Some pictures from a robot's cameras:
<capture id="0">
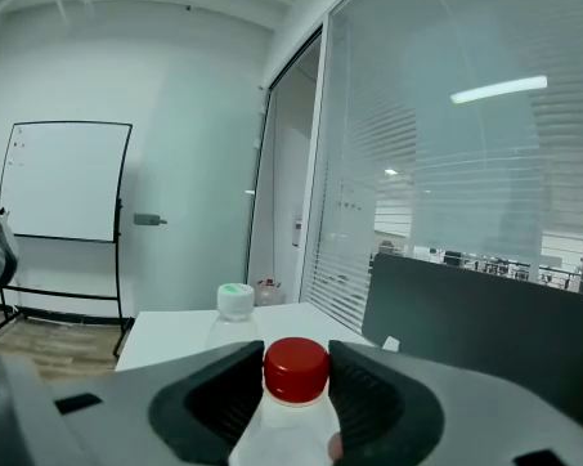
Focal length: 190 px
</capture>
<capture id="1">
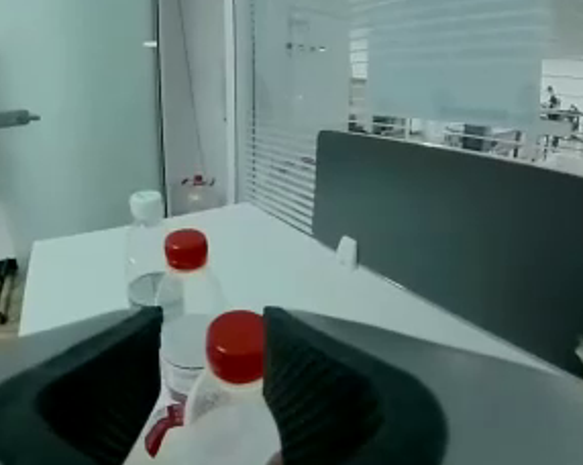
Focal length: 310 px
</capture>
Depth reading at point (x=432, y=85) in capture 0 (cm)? 40
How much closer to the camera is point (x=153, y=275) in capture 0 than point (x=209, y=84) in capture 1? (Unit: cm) 62
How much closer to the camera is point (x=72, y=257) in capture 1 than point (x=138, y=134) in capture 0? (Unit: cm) 62
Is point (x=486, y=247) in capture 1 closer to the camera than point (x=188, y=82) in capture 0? yes
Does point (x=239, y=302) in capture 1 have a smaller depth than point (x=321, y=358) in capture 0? no
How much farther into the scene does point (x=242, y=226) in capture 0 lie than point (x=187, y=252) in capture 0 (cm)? 24
